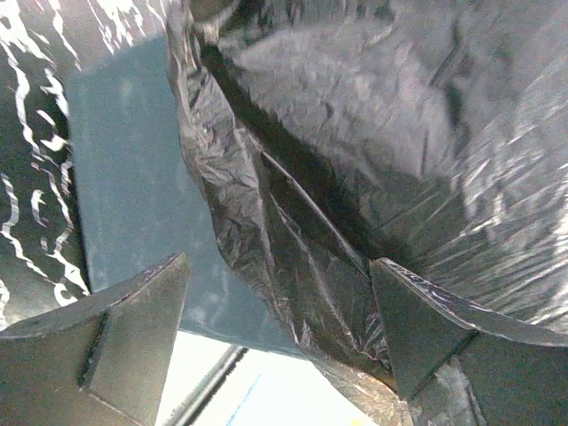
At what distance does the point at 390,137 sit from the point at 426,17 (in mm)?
54

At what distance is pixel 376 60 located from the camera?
15.6cm

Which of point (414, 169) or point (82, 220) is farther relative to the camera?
point (82, 220)

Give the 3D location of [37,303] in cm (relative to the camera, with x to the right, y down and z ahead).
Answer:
(-19.2, 6.8, 26.6)

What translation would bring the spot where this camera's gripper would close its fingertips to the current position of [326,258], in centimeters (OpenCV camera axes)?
(2.1, 0.1, 1.4)

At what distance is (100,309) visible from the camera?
0.083 m

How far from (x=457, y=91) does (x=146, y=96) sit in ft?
0.679

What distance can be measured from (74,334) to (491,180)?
0.149 meters

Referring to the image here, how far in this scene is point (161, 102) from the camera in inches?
9.66

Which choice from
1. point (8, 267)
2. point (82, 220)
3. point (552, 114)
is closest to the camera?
point (552, 114)

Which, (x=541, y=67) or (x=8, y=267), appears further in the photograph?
(x=8, y=267)

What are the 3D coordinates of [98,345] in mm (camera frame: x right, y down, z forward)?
(-41, 29, 76)

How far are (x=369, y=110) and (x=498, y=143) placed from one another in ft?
0.177

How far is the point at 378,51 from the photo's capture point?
0.512 ft

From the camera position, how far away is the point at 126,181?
10.71 inches

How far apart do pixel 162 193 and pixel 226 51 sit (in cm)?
12.3

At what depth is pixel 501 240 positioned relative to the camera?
13.9cm

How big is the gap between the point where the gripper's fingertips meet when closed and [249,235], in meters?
0.028

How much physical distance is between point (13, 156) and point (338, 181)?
246 mm

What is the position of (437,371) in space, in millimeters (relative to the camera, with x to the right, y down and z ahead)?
(39, 39, 87)

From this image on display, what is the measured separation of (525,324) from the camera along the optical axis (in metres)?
0.077

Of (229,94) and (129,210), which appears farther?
(129,210)

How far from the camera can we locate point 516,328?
0.073 metres

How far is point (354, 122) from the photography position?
0.157m

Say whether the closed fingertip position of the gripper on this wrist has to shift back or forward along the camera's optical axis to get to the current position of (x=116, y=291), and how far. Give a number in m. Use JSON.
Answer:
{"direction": "back", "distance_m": 0.051}

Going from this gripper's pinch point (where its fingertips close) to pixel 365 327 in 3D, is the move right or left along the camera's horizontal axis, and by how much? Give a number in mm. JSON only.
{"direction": "right", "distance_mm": 37}

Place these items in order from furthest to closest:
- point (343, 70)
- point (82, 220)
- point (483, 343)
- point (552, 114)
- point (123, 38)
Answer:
point (123, 38) → point (82, 220) → point (343, 70) → point (552, 114) → point (483, 343)
